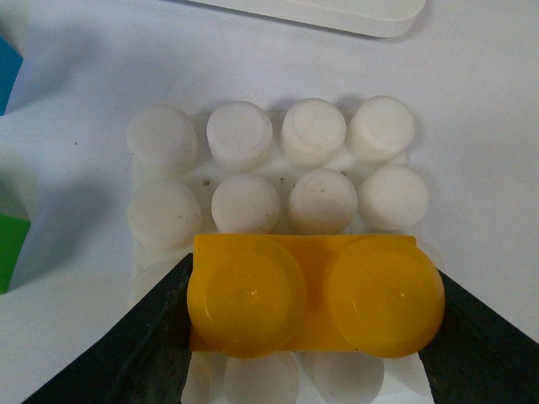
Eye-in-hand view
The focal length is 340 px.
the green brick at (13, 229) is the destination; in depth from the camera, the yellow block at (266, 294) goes farther
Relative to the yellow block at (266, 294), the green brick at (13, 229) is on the left in the image.
